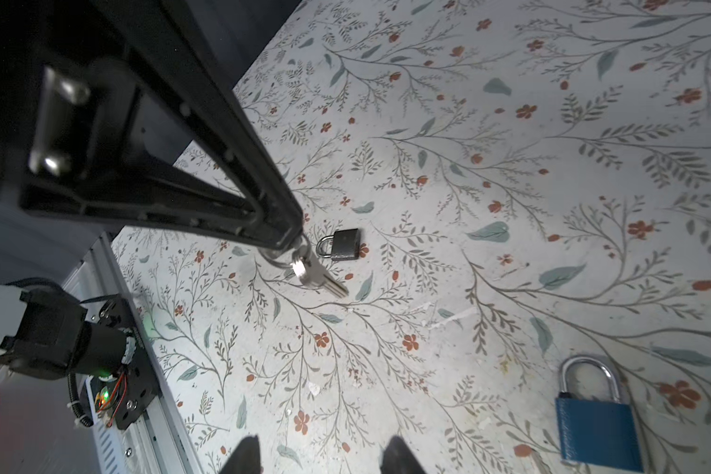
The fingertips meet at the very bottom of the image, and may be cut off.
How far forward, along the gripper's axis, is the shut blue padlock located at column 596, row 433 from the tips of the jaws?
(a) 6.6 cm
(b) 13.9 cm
a
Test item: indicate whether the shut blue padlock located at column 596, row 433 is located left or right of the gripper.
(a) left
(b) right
b
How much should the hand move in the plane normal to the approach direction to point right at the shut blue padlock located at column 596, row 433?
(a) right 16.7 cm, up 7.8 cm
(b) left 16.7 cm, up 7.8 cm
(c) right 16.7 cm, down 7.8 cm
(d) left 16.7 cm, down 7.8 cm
c
